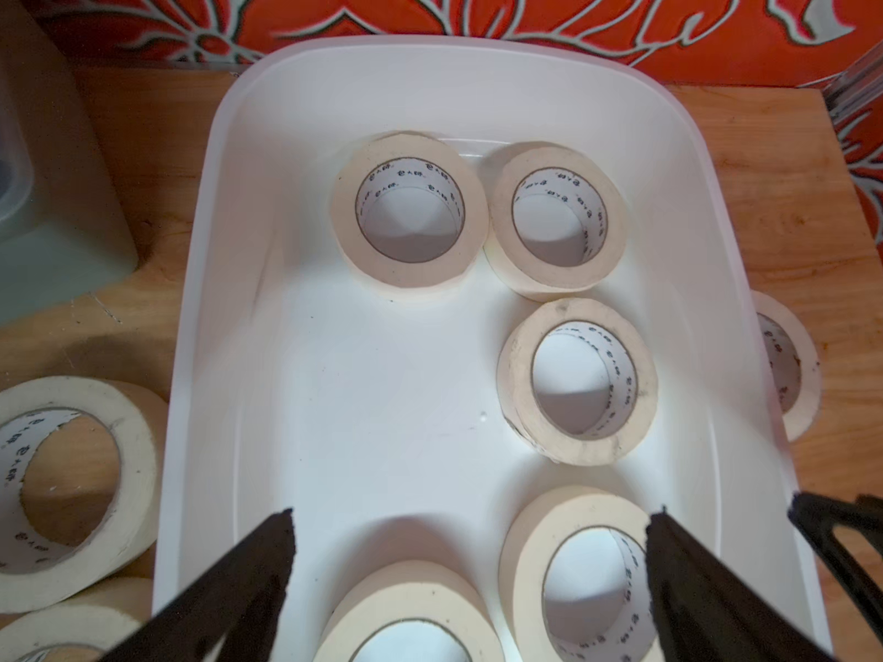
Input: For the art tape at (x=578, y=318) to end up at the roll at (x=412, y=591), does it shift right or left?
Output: left
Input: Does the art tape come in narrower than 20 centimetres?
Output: yes
